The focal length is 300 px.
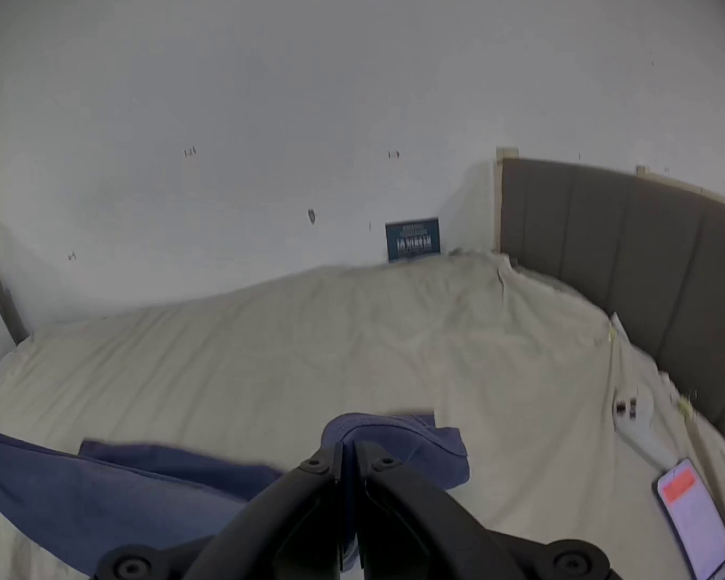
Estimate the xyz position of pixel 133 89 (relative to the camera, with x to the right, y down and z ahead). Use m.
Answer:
(-0.718, -0.660, 0.646)

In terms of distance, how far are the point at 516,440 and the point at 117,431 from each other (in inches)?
24.42

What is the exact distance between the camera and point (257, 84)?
0.73m

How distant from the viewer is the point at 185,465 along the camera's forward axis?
30.1cm

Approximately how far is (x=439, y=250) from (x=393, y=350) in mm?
583

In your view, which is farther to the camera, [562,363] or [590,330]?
[590,330]

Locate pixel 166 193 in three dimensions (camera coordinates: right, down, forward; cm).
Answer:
(-62.1, -32.1, 81.1)

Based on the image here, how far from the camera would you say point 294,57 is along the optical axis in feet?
2.33

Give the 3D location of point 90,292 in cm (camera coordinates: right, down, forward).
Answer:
(-107.7, -1.5, 88.2)

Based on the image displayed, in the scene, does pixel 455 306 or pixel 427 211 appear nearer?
pixel 455 306

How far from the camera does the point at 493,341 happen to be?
48.9cm

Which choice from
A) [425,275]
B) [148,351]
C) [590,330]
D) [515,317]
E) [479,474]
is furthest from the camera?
[425,275]

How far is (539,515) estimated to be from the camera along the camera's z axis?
218 millimetres

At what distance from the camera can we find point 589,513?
19.9cm

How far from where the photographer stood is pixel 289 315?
26.97 inches

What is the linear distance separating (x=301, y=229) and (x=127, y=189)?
62.4cm

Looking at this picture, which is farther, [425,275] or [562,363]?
[425,275]

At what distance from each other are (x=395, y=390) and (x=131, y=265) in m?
1.01

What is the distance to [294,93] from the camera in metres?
0.76

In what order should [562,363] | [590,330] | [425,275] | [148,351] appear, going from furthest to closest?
[425,275] → [148,351] → [590,330] → [562,363]

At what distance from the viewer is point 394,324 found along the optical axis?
585 mm

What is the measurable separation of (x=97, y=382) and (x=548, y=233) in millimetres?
1111

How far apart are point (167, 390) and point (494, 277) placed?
762 mm
